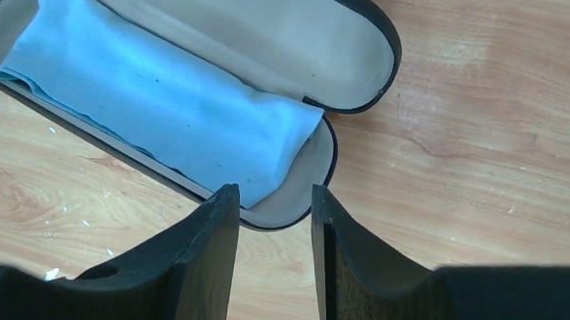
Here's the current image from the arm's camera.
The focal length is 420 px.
Q: How long does the light blue cloth seen at (223, 132) measure from end to end? (in inches)
A: about 5.0 inches
Q: Before I do anything, I need to know how wide the light blue cloth seen at (223, 132) is. (in inches)
A: about 1.8 inches
